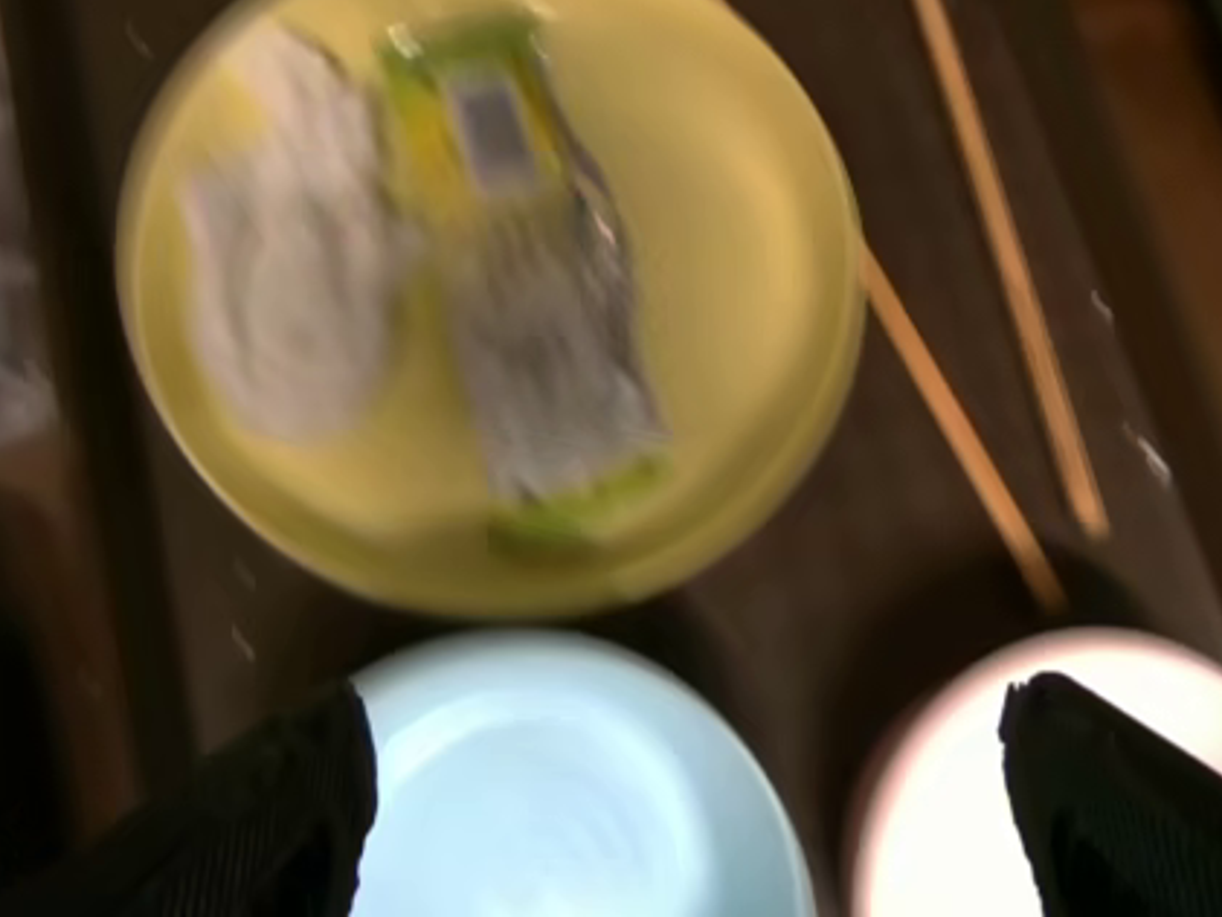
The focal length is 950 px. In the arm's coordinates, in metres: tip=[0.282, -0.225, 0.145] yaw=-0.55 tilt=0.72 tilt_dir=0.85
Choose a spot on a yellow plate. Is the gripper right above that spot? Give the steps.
Yellow plate: pixel (695, 120)
Going straight down, the gripper lands at: (590, 676)
Offset right in the image ~ 0.025 m
Offset up in the image ~ 0.153 m
Image right, in the arm's axes = (cos(yaw), sin(yaw)) = (cos(-0.55), sin(-0.55)) = (0.853, -0.523)
Image up, in the arm's axes = (-sin(yaw), cos(yaw)) = (0.523, 0.853)
Move = offset right * image right + offset up * image up = 0.025 * (0.853, -0.523) + 0.153 * (0.523, 0.853) = (0.101, 0.117) m
Goal = tip + move = (0.282, -0.225) + (0.101, 0.117) = (0.383, -0.108) m
Length of the move = sqrt(0.101**2 + 0.117**2) = 0.155 m
Lined up (within 0.02 m)? 0.155 >= 0.02, so no
